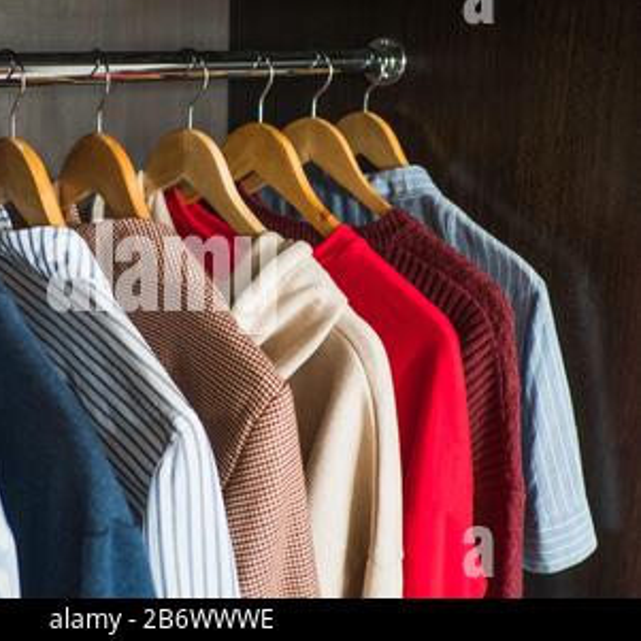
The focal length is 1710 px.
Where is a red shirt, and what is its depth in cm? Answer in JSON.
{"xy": [414, 399], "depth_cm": 145.6}
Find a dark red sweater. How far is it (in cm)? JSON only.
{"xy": [478, 358], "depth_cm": 148.1}
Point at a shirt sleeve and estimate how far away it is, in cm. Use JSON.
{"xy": [552, 454], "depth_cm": 155.8}
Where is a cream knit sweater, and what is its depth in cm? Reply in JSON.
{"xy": [326, 409], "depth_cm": 140.9}
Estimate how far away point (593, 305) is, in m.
1.629
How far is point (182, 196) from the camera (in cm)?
159.4
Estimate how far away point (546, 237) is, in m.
1.654
